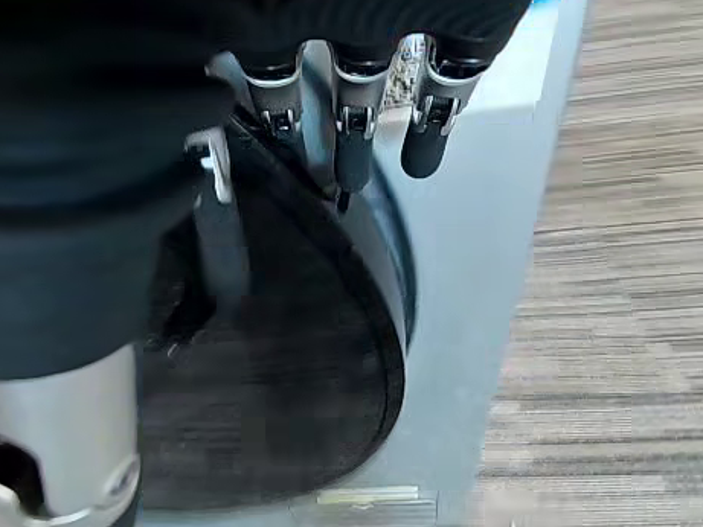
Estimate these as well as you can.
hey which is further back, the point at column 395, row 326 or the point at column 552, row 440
the point at column 552, row 440
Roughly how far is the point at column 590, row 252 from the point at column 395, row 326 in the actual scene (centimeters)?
59.3 cm
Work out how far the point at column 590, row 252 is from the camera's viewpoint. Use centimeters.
72.4 cm
